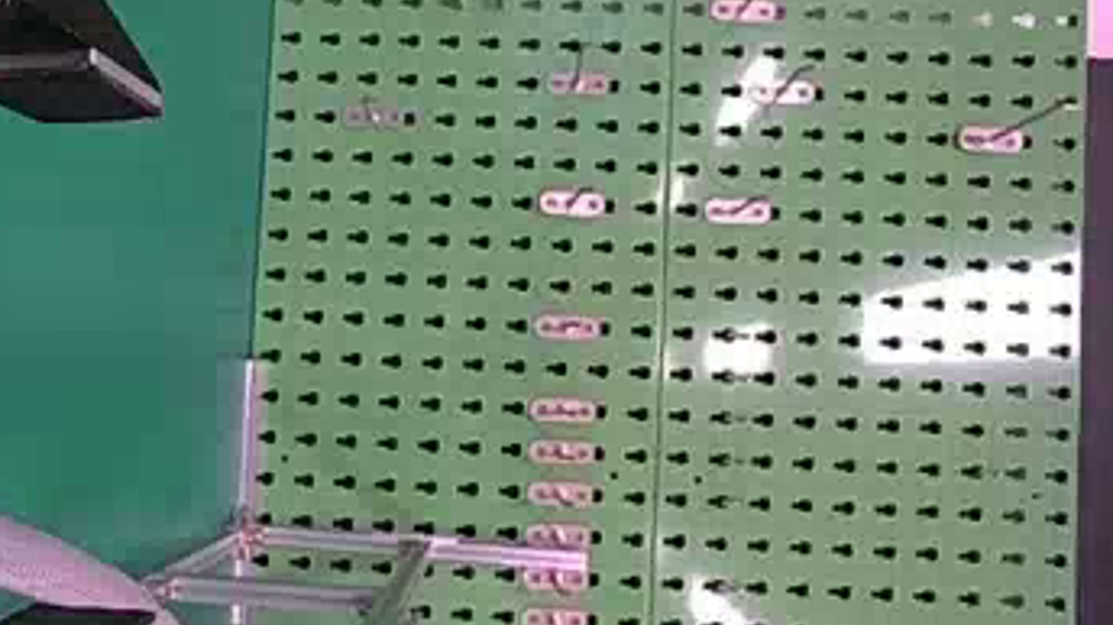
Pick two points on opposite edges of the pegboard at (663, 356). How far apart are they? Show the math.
True size ≈ 99.4 cm
Endpoints: (260, 356), (1075, 356)
Size in the image = 1075 − 260 = 815 px
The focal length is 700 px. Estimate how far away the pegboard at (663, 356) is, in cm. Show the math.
Depth = focal length × true size / size in the image = 700 × 99.4 / 815 = 85.4 cm
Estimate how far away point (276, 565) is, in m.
0.852
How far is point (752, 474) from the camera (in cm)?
83.8
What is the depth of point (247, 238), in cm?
83.4
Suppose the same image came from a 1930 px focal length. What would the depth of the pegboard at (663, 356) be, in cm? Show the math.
Depth = focal length × true size / size in the image = 1930 × 99.4 / 815 = 235.4 cm
